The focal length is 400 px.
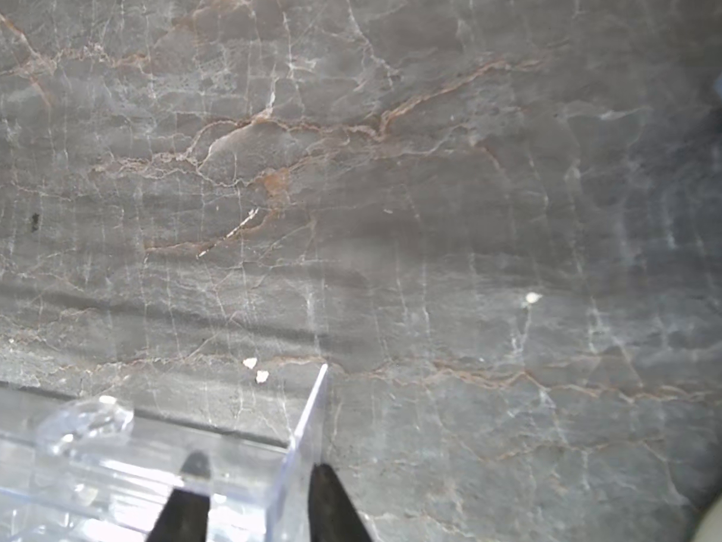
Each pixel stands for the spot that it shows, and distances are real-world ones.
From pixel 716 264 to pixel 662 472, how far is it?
0.222 feet

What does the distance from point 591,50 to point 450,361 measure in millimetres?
116

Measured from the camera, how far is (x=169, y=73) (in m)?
0.165

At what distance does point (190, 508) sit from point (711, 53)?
203 mm

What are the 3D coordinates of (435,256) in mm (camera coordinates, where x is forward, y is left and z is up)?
(166, -26, 6)

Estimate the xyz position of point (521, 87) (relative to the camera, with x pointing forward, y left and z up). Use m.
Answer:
(0.164, -0.056, 0.064)

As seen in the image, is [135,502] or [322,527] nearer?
[322,527]

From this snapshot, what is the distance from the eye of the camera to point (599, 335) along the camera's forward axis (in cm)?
16.7

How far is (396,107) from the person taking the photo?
0.540 feet

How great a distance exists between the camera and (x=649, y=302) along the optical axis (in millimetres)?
166

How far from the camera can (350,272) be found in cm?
16.7

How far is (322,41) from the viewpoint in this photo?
0.164 metres

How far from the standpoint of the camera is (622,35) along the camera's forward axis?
163 mm

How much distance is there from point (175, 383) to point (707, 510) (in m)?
0.195

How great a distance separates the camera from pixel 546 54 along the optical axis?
16.4 centimetres

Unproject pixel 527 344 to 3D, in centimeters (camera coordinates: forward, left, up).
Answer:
(16.7, -5.7, -2.5)

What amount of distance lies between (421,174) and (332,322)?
6.5 cm

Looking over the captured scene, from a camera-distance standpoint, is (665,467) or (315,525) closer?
(315,525)

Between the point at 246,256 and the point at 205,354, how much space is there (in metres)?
0.045

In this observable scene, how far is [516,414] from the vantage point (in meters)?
0.168
